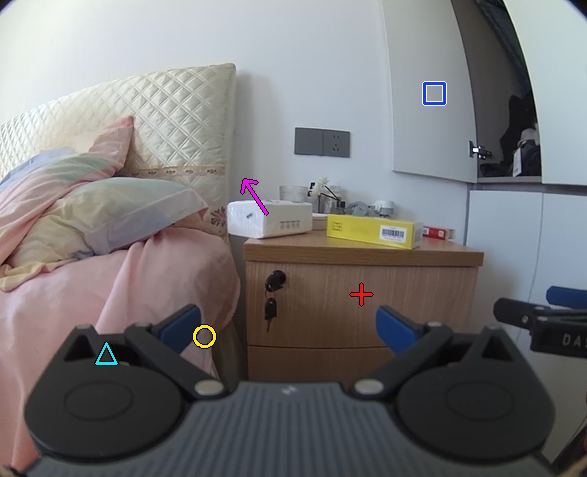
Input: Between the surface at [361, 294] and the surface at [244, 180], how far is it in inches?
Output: 21.4 in
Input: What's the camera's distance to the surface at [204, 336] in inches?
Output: 14.0 in
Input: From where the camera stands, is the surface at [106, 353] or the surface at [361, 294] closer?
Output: The surface at [106, 353]
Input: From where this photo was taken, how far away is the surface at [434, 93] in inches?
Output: 29.1 in
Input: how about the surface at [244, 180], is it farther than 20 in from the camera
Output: Yes
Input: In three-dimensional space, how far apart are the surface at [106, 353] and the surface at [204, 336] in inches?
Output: 12.4 in
